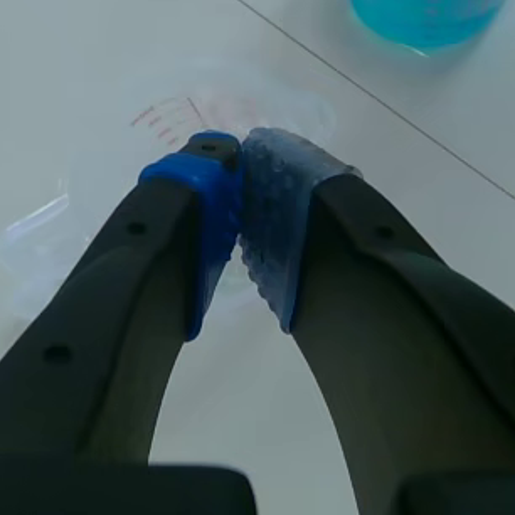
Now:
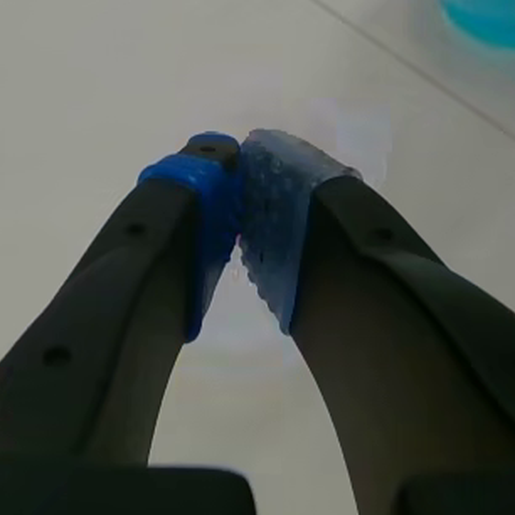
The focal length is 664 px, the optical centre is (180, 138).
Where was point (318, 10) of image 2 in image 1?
[233, 2]
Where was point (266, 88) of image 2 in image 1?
[183, 74]
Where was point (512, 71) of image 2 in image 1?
[411, 67]
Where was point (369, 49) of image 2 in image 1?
[282, 41]
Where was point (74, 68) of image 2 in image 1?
out of view
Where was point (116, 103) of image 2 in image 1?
[25, 84]
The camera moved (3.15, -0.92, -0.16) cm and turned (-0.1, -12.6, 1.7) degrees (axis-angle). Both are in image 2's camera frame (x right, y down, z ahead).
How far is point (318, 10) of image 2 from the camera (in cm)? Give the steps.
In image 1: (233, 2)
Lens distortion: small
With the camera's turn undone = (233, 2) rotated by (0.1, 12.6, -1.7) degrees = (381, -9)
Shift in x = 381 - 318 = 63 px
Pixels from centre = 381 - 180 = 201 px
Depth = (focal length * move right - pixels from centre * move ahead) / shift = (664 * 3.15 - 201 * (-0.16)) / 63 = (2091.6 - (-32.16)) / 63 = 2123.76 / 63 = 33.7 cm
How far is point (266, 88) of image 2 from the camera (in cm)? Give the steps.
In image 1: (183, 74)
Lens distortion: small
With the camera's turn undone = (183, 74) rotated by (0.1, 12.6, -1.7) degrees = (330, 69)
Shift in x = 330 - 266 = 64 px
Pixels from centre = 330 - 180 = 150 px
Depth = (focal length * move right - pixels from centre * move ahead) / shift = (664 * 3.15 - 150 * (-0.16)) / 64 = (2091.6 - (-24)) / 64 = 2115.6 / 64 = 33.1 cm
